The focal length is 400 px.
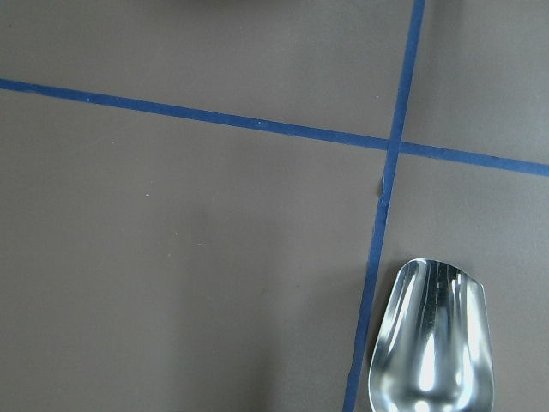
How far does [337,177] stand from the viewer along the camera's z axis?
1.164ft

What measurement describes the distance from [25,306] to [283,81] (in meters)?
0.320

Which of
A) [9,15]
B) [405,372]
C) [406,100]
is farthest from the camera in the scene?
[9,15]

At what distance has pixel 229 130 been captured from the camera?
14.29 inches

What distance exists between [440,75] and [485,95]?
42 mm

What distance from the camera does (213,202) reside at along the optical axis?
1.189 feet

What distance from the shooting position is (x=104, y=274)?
36.8 centimetres

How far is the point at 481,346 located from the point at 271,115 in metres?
0.269

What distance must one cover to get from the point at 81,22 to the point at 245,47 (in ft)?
0.524

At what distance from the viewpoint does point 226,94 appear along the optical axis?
36.4 centimetres

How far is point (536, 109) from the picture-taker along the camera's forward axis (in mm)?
345

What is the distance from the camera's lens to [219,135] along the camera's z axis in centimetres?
36.3

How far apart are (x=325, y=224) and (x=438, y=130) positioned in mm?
130

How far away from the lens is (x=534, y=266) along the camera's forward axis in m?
0.342

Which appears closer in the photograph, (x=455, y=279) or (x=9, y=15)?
(x=455, y=279)

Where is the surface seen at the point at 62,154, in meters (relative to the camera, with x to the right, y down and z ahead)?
(-0.201, -0.048, 0.374)

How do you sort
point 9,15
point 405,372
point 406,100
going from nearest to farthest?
point 405,372
point 406,100
point 9,15

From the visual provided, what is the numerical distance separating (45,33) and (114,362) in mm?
317

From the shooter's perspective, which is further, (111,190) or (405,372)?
(111,190)

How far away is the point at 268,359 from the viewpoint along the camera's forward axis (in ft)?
1.167

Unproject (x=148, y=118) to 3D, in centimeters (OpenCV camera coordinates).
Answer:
(-11.8, -8.0, 36.9)

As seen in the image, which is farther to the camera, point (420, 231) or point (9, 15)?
point (9, 15)

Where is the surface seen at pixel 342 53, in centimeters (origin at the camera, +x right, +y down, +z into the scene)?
(6.0, -13.6, 35.7)
